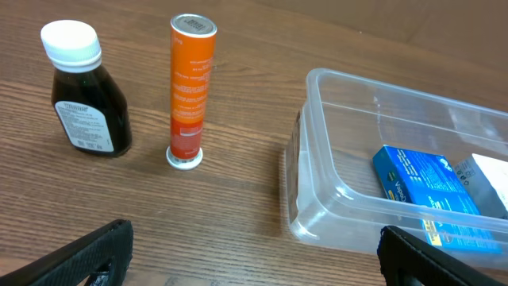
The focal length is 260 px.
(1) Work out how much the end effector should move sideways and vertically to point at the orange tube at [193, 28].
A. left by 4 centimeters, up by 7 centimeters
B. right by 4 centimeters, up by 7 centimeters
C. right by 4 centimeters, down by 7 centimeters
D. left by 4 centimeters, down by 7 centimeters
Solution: A
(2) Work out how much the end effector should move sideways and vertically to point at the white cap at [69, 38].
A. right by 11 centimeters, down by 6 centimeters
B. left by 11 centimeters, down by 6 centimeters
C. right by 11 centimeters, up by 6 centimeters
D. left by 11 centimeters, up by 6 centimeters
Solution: D
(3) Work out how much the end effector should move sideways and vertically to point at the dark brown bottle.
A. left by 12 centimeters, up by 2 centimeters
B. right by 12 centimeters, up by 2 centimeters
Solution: A
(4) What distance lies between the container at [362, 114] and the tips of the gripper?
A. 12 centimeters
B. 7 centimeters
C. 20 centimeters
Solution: C
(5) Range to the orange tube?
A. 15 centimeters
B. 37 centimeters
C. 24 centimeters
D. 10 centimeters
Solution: A
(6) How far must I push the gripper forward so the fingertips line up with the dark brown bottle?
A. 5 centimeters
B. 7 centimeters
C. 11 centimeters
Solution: C
